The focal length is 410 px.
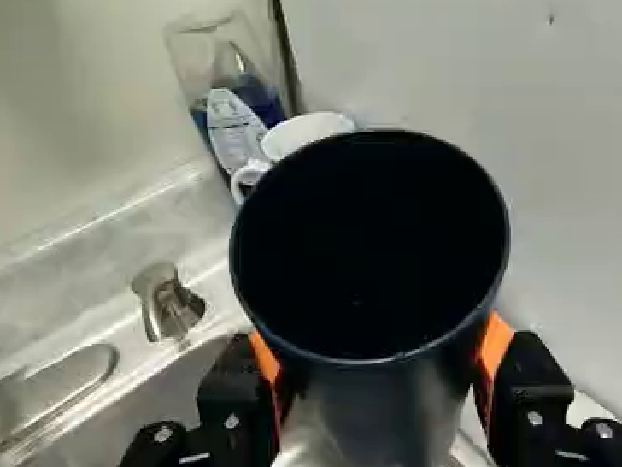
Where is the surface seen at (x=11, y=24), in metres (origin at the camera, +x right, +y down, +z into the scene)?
(-0.237, -0.167, 0.368)

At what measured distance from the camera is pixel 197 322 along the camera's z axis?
0.439 metres

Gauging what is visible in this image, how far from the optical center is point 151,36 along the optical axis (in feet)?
1.388

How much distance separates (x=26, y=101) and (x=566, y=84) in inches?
16.88

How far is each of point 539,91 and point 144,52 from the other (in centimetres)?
36.9

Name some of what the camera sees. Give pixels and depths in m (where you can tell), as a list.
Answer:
- blue-labelled bottle (231, 115): 0.410 m
- cup (390, 406)
- white mug (310, 130)

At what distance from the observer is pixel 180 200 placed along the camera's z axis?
19.25 inches

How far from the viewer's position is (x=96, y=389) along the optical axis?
1.330ft

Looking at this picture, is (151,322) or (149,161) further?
(149,161)

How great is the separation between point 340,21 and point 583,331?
1.009 feet

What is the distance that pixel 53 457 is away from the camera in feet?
1.261

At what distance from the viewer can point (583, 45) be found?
18.0 centimetres

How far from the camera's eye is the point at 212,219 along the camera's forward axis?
515mm

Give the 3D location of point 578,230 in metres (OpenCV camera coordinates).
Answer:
(0.167, -0.002, 0.230)

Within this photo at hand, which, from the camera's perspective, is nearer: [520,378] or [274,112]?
[520,378]

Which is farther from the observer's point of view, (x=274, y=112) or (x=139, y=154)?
(x=139, y=154)

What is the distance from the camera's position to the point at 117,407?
15.71 inches

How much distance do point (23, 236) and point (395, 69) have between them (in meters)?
0.390
